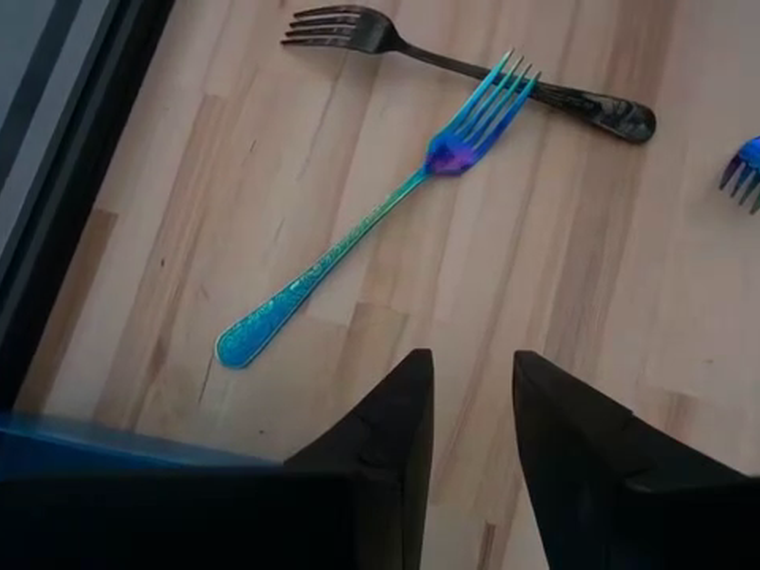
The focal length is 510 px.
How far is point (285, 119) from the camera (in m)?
0.274
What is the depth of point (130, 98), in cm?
28.1
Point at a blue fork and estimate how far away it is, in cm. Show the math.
Pixel: (461, 143)
Opposite edges: (230, 366), (529, 70)
Size in pixels = √((529 - 230)² + (366 - 70)²) = 421 px
Physical size ≈ 21.3 cm
Distance from the camera = focal length × physical size / size in pixels = 510 × 21.3 / 421 = 25.8 cm
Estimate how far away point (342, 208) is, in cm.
26.1
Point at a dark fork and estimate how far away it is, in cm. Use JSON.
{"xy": [357, 29], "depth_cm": 26.6}
